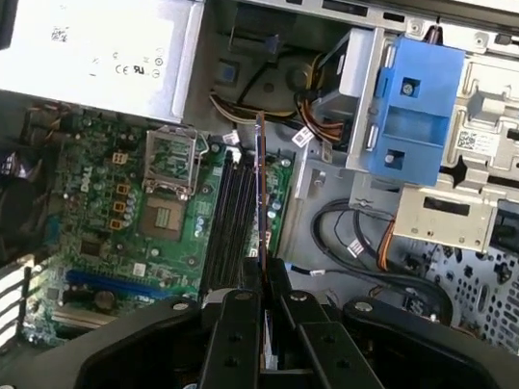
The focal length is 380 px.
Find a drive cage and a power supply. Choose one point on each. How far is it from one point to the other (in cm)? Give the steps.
Drive cage: pixel (360, 94), depth: about 23.2 cm
Power supply: pixel (91, 40), depth: about 23.6 cm
Offset across the image: about 17.0 cm
Depth offset = 23.6 - 23.2 = 0.4 cm
Straight-line distance = sqrt(offset across the image^2 + depth offset^2) = sqrt(17.0^2 + 0.4^2) = 17.0 cm
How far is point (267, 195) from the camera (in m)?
0.38
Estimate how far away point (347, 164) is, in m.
0.24
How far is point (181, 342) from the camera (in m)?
0.11
